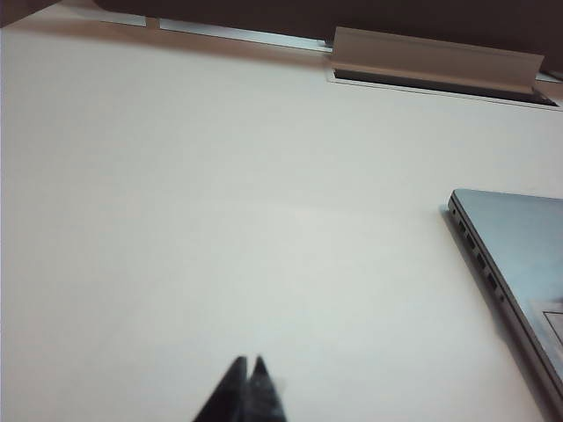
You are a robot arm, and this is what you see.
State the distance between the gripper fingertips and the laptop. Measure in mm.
297

